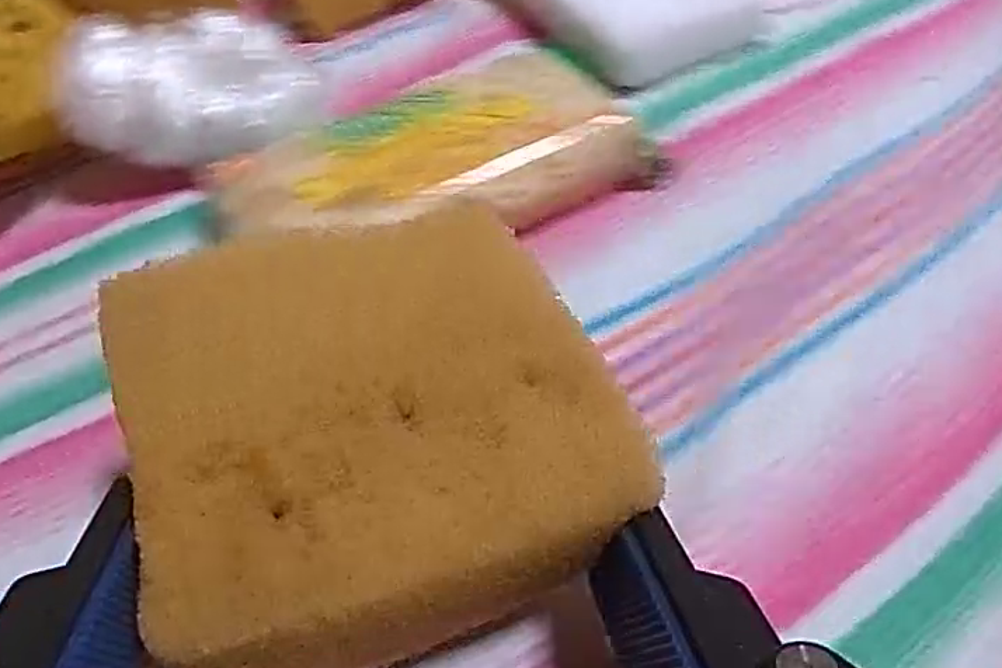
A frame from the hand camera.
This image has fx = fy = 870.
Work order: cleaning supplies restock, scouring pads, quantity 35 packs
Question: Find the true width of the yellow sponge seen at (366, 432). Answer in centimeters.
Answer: approx. 6.5 cm

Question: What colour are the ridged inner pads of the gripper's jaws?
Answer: Dark blue

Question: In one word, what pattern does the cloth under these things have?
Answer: Striped

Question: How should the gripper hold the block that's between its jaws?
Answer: Squeeze it gently, since it looks soft and spongy and could be crushed out of shape.

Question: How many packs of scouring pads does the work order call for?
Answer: 35 packs

